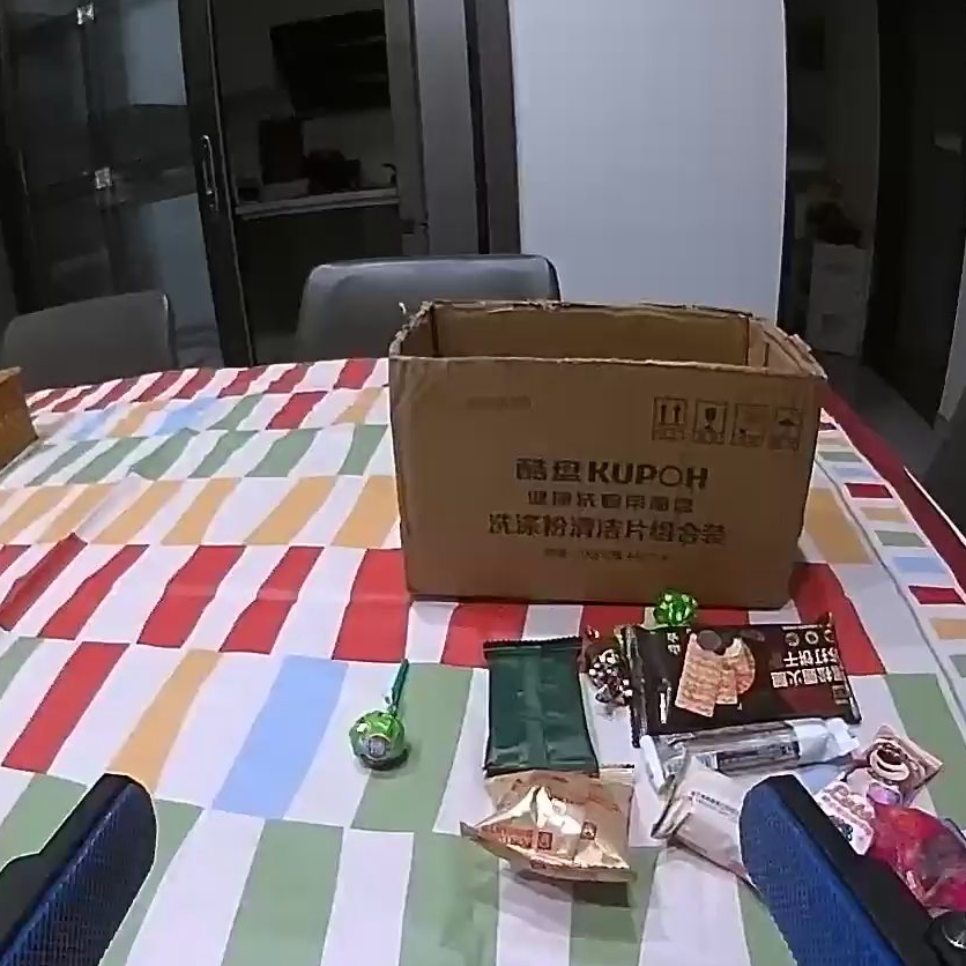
Would the gripper need to open wider for the cardboard box at (580, 453) than for the golden biscuit packet at (560, 829)?
yes
To stop the golden biscuit packet at (560, 829) from being pushed sideways into the green lollipop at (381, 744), which side of the golden biscuit packet at (560, 829) should a stopper go on, left or right, as the camera sees it?
left
After a horizontal flip of the image, would the green lollipop sit on the left side of the golden biscuit packet at (560, 829)?
no
If a camera's view just spans the golden biscuit packet at (560, 829), would the cardboard box at (580, 453) at that same distance fit inside it too?
no
